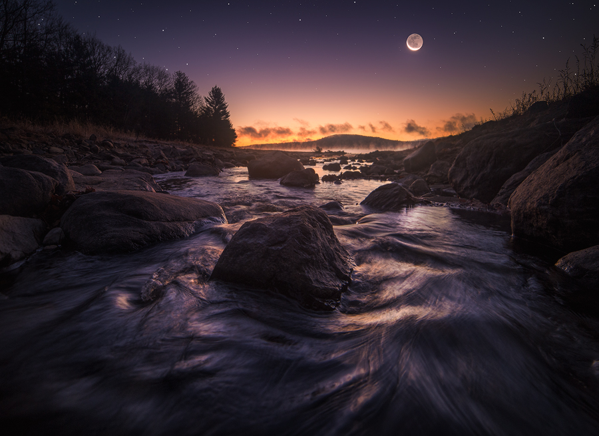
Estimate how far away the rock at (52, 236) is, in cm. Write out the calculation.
Edge pixels: (44, 236), (64, 236)
Actual size ≈ 25.8 cm
Apparent size = 64 - 44 = 20 px
Focal length ≈ 240 px
Depth = focal length · actual size / apparent size = 240 · 25.8 / 20 = 309.6 cm
